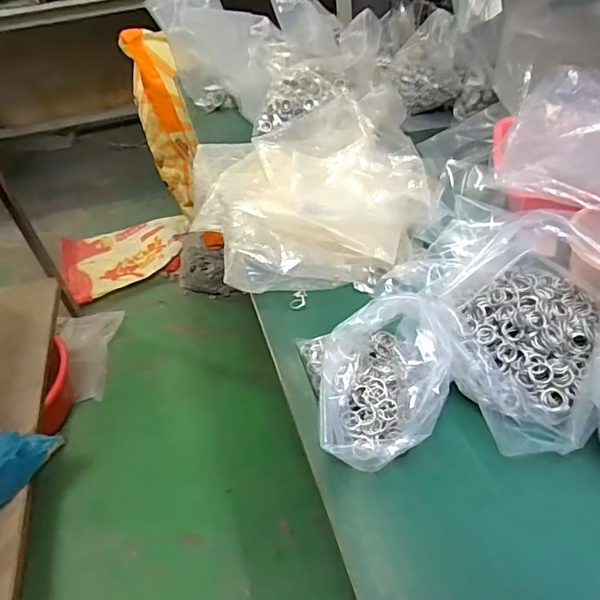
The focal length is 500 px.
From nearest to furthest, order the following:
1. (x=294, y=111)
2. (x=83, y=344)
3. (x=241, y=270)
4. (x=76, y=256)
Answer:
(x=241, y=270) → (x=294, y=111) → (x=83, y=344) → (x=76, y=256)

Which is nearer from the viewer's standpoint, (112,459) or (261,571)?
(261,571)

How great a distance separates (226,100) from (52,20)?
4.926 feet

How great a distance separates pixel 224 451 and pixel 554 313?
994 mm

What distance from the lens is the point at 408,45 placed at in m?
1.02

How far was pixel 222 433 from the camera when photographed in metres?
1.34

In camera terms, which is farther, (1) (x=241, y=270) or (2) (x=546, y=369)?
(1) (x=241, y=270)

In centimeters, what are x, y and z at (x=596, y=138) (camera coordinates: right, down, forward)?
(41.7, -22.7, 69.9)

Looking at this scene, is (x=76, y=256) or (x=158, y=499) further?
(x=76, y=256)

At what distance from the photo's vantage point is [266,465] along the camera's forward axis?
126.3 centimetres

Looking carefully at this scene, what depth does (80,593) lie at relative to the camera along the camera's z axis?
3.583 feet

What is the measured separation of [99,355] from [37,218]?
4.073ft

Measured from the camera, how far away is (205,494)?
1238 millimetres

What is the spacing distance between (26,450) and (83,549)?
287mm

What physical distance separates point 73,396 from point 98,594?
1.834 feet

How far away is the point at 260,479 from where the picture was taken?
124.4cm

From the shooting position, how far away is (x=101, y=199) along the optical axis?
2.61 meters

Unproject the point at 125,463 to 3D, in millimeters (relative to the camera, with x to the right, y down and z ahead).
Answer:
(-459, 432, 1315)

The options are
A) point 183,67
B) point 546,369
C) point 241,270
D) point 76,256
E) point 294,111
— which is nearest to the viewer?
point 546,369

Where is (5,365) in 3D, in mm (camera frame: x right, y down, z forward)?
(-767, 171, 1304)

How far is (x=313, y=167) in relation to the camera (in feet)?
2.91

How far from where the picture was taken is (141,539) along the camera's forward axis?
116.3 cm

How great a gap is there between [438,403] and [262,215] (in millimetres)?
359
